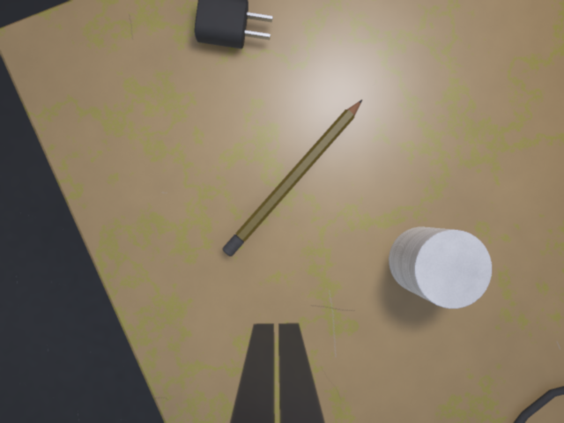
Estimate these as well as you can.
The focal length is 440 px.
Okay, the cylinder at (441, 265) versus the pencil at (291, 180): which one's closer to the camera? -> The nearer one is the cylinder.
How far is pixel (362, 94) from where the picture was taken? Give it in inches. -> Roughly 12.7 in from the viewpoint.
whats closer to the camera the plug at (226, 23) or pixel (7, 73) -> The nearer one is the plug at (226, 23).
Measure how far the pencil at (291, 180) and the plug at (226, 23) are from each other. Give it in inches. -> ~4.5 in
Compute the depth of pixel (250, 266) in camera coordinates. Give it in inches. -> It's 12.5 in away.
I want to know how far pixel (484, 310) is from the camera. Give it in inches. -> Maybe 12.9 in.
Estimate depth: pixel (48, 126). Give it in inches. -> 12.2 in.
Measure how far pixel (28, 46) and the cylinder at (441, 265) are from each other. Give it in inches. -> Somewhere around 12.5 in.
